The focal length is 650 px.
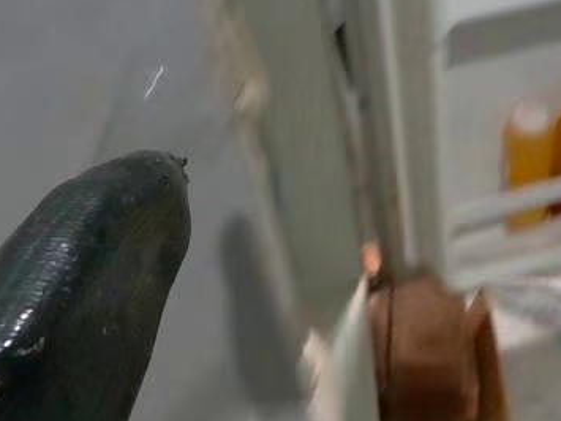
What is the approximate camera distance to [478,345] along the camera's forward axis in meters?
0.875

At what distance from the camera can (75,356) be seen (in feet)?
0.233

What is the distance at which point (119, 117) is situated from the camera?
16.6 centimetres

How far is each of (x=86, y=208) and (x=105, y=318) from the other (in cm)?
1.3

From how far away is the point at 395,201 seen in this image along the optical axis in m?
0.725

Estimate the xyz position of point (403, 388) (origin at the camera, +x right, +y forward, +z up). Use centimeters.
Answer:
(15.3, 80.7, -21.8)

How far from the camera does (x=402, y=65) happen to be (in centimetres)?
59.7

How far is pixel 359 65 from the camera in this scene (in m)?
0.608

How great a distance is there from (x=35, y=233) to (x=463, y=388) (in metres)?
0.800

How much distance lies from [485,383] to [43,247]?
0.880m

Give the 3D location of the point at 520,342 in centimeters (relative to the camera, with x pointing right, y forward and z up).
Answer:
(36.4, 96.7, -20.0)

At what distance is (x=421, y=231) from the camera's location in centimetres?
75.8

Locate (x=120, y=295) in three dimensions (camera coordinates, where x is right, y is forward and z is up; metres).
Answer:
(-0.019, 0.080, -0.010)

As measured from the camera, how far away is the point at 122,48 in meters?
0.156

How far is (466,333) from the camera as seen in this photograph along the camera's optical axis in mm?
845
